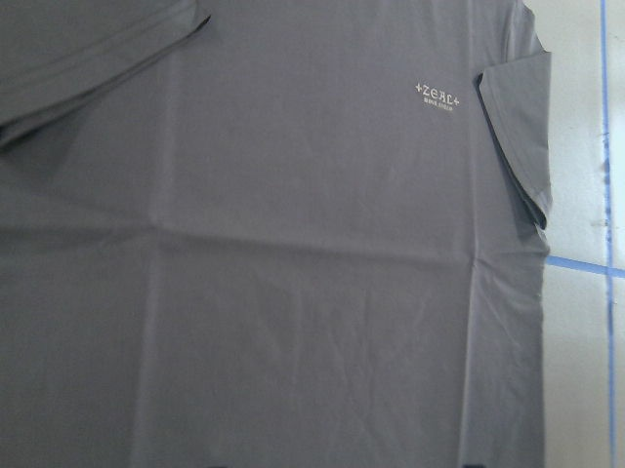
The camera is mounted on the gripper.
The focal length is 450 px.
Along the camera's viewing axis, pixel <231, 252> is 310 millimeters out.
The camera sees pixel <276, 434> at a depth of 314 millimeters.
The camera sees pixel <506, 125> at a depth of 480 millimeters.
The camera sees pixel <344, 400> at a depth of 344 millimeters.
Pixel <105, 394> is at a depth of 264 millimeters.
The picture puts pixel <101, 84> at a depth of 280 millimeters.
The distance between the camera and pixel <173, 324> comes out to 287 millimeters.
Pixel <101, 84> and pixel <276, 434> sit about 256 millimeters from each other.
